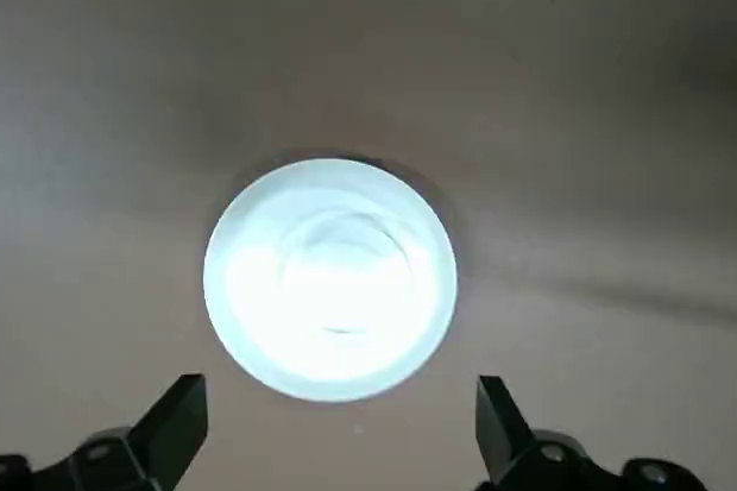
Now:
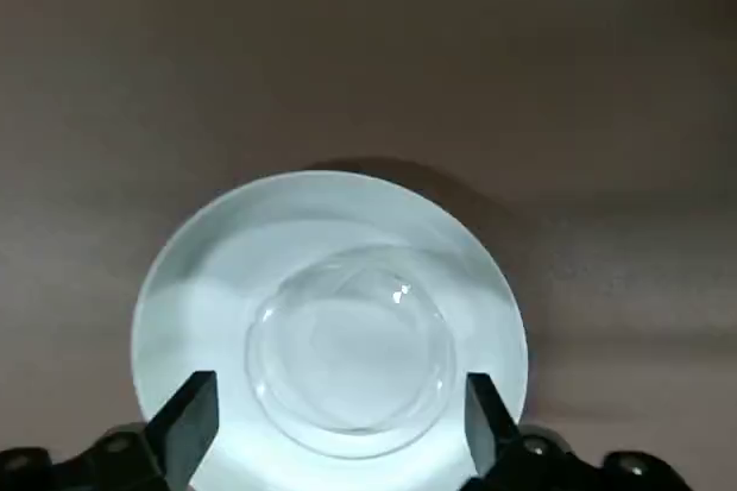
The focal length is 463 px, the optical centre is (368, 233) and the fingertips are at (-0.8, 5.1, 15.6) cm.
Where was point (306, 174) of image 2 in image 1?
[329, 160]
